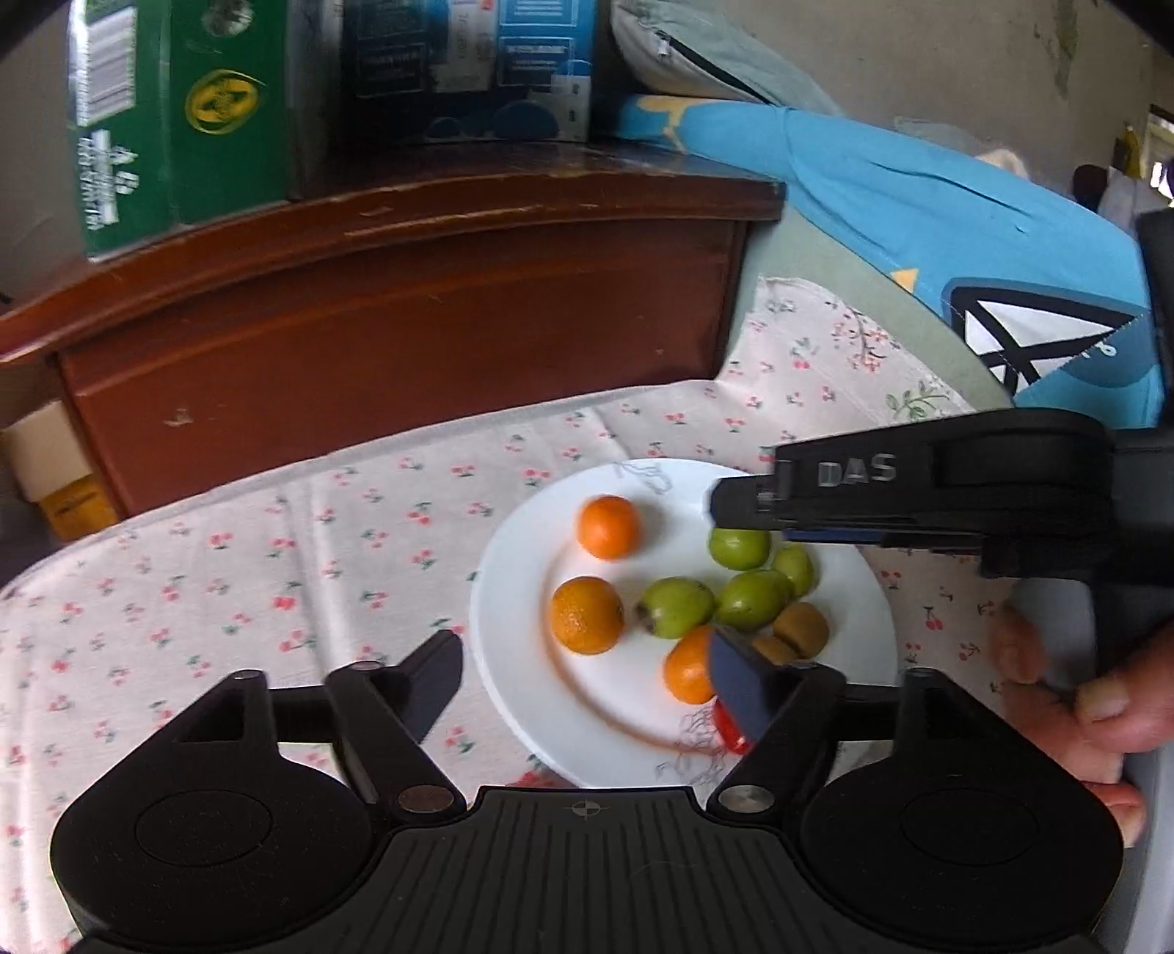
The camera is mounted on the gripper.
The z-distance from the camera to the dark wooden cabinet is 27.9 centimeters.
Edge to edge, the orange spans 3.2 centimeters.
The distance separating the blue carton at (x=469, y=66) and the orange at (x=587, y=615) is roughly 46.3 centimeters.
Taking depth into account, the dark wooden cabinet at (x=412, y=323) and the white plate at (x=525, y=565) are 14.7 centimeters apart.
